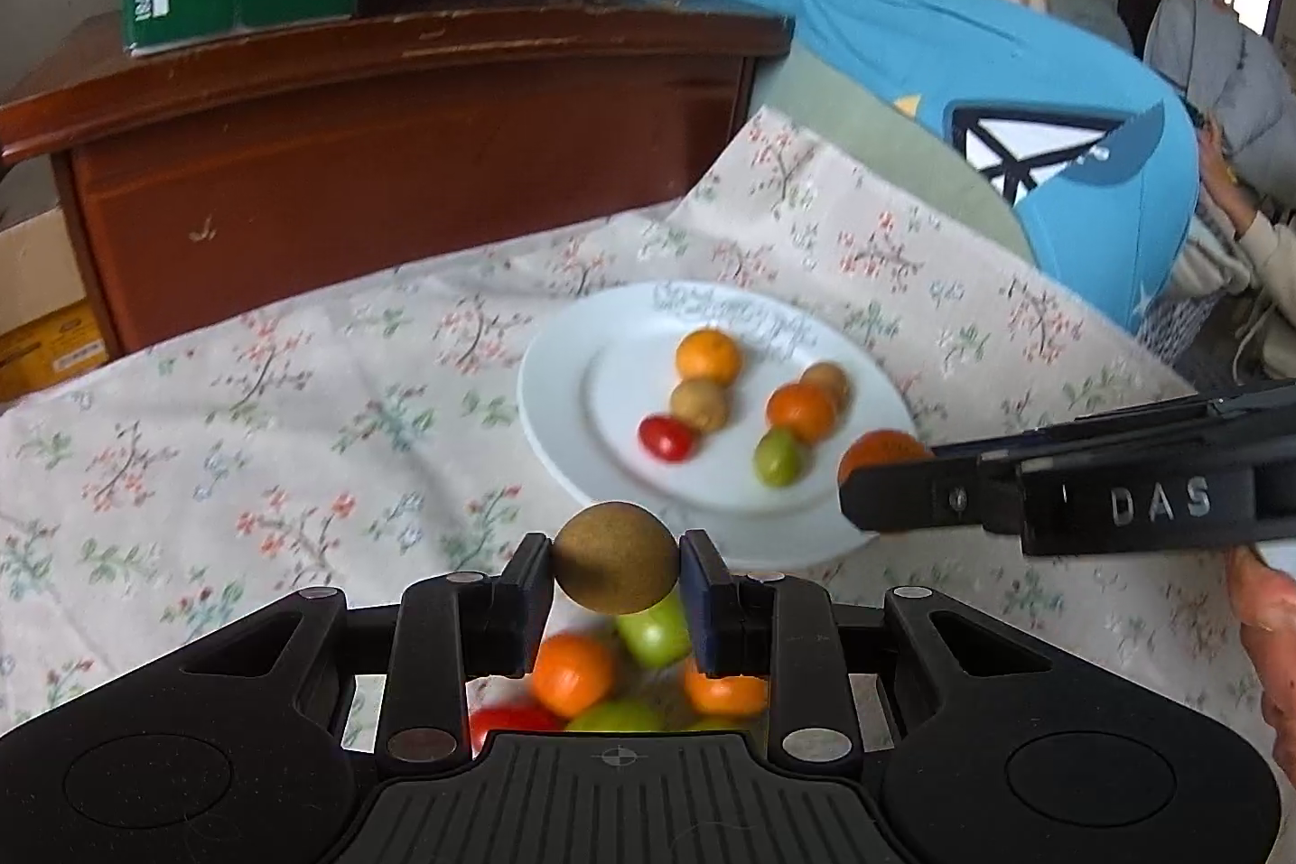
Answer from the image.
What would you say the width of the kiwi located at (611, 559) is?
0.03m.
How long would a straight line from the white plate located at (597, 367) to the kiwi located at (611, 559) be?
0.22m.
Of the white plate located at (597, 367) and the green fruit located at (778, 453), which is a longer way from the camera?
The white plate.
Camera-to-cloth located at (340, 437) range?
0.30m.
